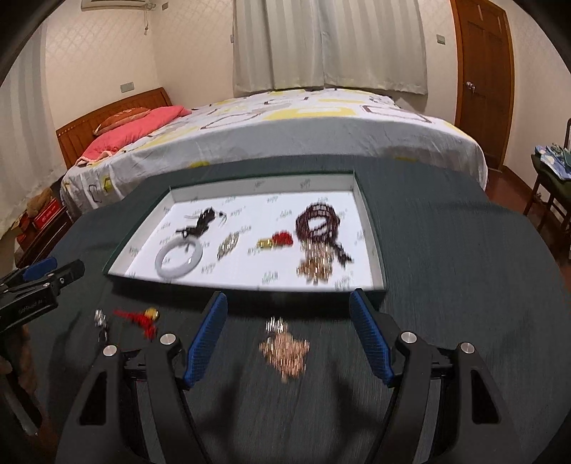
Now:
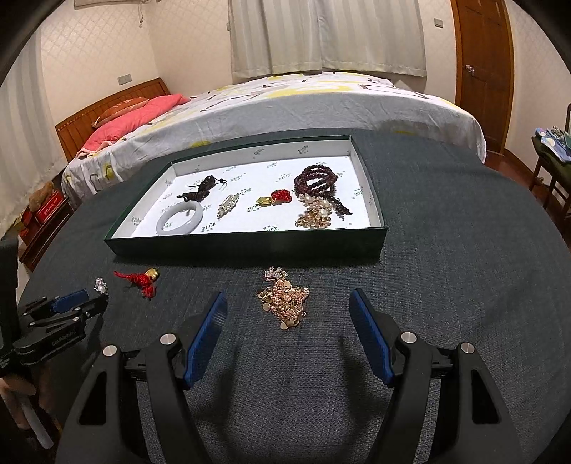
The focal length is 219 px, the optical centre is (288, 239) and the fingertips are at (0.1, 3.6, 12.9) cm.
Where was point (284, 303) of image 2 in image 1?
[285, 356]
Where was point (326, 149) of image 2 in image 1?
[328, 184]
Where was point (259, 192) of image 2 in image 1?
[260, 232]
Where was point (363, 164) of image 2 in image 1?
[366, 205]
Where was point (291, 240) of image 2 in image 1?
[292, 297]
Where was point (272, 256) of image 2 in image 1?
[273, 306]
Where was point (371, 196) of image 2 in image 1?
[374, 245]
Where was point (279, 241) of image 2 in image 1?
[280, 298]
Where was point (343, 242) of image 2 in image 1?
[344, 300]
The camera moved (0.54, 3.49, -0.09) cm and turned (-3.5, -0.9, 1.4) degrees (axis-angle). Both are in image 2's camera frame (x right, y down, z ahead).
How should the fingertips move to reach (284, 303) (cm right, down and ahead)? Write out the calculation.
Match in image 1: (285, 356)
Lens distortion: too large to triangulate
Depth by eye ≈ 16.4 cm
Right of the camera = (x − centre x) × depth / focal length = (284 − 288) × 16.4 / 219 = -0.3 cm
Down from the camera = (y − centre y) × depth / focal length = (303 − 239) × 16.4 / 219 = 4.8 cm
Offset = (right, down, depth) − fingertips = (-0.3, 4.8, 16.4) − (0.1, 3.6, 12.9) = (-0.4, 1.2, 3.5) cm
Between the fingers? no
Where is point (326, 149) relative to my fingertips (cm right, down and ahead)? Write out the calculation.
Match in image 1: (328, 184)
Lens distortion: too large to triangulate
Depth by eye ≈ 32.1 cm
Right of the camera ≈ 5.9 cm
Down from the camera ≈ -14.1 cm
Offset = (right, down, depth) − fingertips = (5.9, -14.1, 32.1) − (0.1, 3.6, 12.9) = (5.8, -17.7, 19.2) cm
Between the fingers? no
